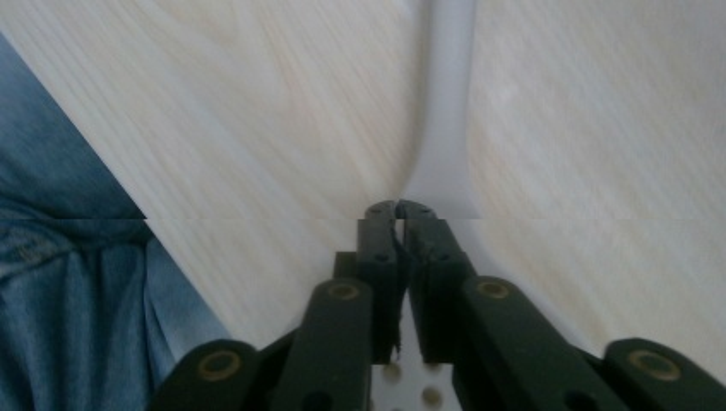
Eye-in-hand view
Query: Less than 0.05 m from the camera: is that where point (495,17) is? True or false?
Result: False.
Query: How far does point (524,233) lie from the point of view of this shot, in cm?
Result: Approximately 12.3 cm.
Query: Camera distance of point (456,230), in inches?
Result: Approximately 4.2 in.
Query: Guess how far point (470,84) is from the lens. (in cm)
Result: Approximately 11.7 cm.
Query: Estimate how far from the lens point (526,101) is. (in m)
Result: Approximately 0.117 m.
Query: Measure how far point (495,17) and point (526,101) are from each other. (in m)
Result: Approximately 0.027 m.
